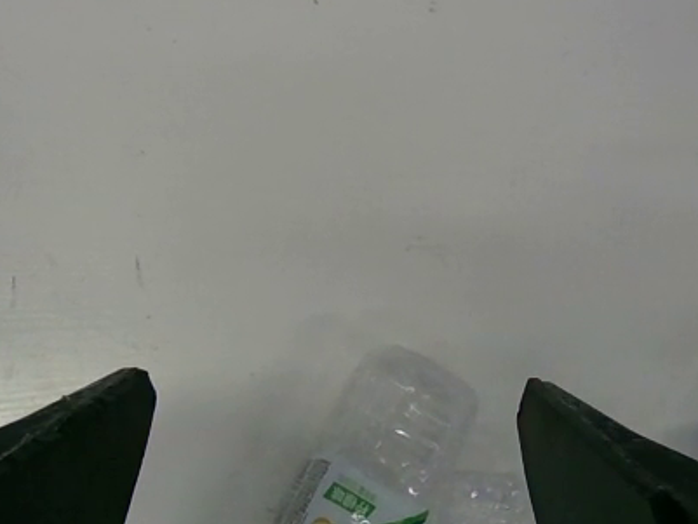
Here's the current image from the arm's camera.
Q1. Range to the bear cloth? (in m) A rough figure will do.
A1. No bear cloth in this image.

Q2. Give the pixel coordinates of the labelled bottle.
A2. x=359, y=517

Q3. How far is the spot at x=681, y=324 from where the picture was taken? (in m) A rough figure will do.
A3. 0.47

